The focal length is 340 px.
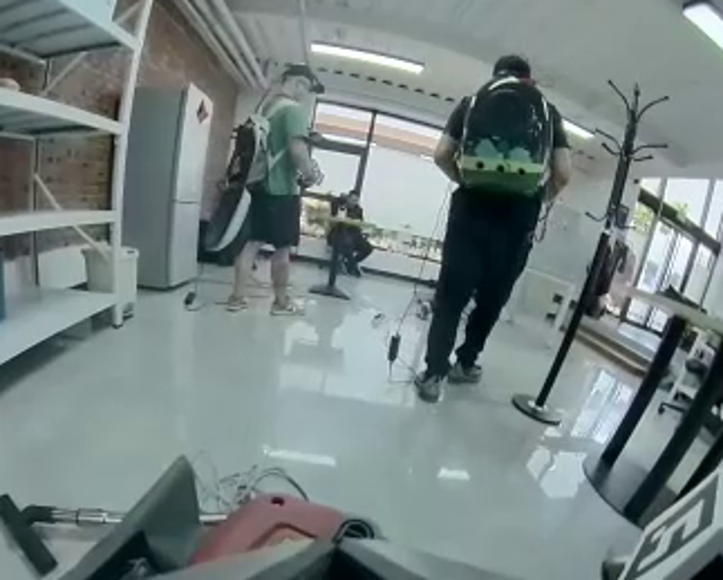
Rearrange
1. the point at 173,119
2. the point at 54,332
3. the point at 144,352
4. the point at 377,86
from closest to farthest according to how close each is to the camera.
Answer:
the point at 54,332 → the point at 144,352 → the point at 173,119 → the point at 377,86

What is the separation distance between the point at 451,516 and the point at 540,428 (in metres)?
0.799

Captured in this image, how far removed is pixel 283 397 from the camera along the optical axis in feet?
3.662

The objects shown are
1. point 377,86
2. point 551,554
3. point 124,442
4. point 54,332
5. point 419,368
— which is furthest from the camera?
point 377,86

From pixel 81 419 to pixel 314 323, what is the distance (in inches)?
56.22

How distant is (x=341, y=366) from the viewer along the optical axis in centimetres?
150.4

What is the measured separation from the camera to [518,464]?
0.991 m

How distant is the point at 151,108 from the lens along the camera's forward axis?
189.2 cm

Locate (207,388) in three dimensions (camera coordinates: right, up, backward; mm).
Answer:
(-533, -320, -1061)

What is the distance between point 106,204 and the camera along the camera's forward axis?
2.005m

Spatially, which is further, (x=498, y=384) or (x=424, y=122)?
(x=424, y=122)

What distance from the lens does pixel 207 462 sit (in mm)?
711

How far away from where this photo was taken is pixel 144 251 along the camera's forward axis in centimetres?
204.7

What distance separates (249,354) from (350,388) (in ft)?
1.559

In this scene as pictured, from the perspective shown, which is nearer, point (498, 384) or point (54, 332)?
point (54, 332)

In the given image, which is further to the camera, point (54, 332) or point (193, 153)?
point (193, 153)

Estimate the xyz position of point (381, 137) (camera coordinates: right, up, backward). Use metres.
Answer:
(0.267, 1.983, -4.462)

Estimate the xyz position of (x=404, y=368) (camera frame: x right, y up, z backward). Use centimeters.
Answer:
(21.2, -37.8, -163.3)

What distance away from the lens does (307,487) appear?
710 mm

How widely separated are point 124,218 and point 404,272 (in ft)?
11.915

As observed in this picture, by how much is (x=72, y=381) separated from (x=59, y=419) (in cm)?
24.0

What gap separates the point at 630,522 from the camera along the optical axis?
75.6 cm

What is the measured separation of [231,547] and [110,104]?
265.8 cm
